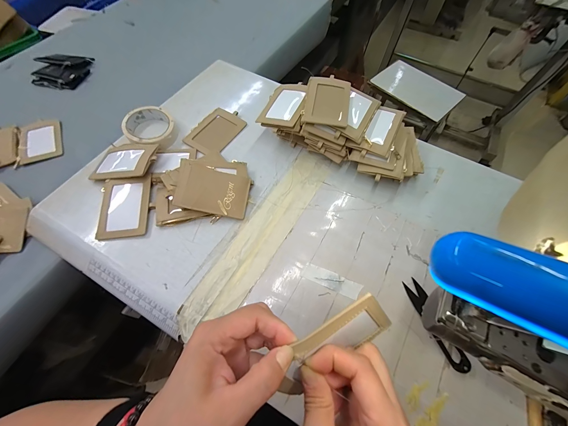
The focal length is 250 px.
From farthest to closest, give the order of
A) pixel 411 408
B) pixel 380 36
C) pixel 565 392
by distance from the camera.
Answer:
pixel 380 36
pixel 411 408
pixel 565 392

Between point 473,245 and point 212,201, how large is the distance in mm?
357

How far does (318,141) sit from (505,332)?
1.089 ft

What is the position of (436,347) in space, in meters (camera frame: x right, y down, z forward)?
(0.199, 0.176, 0.326)

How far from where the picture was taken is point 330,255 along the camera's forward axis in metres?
0.382

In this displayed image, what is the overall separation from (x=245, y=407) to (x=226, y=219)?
0.281 metres

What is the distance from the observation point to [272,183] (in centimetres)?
44.3

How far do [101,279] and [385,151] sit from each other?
0.484m

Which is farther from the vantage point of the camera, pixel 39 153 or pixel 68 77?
pixel 68 77

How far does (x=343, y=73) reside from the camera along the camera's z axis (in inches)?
45.82

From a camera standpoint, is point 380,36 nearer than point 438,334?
No

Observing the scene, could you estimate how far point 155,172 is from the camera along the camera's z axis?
43.2 cm

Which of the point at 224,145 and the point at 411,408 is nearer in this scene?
the point at 411,408

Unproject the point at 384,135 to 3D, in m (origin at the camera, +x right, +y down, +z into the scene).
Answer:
(0.168, -0.130, 0.418)

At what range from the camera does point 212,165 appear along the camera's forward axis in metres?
0.421

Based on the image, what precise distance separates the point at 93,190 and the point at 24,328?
242 millimetres

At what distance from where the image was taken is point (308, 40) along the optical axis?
0.822 meters

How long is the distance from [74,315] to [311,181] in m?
0.647

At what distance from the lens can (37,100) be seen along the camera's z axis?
1.986 feet

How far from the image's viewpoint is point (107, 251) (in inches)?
14.83

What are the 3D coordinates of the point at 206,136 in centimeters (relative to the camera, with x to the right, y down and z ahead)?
(-14.9, -14.8, 48.3)

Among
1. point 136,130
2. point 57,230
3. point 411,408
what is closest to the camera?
point 411,408

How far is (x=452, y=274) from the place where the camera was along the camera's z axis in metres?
0.088
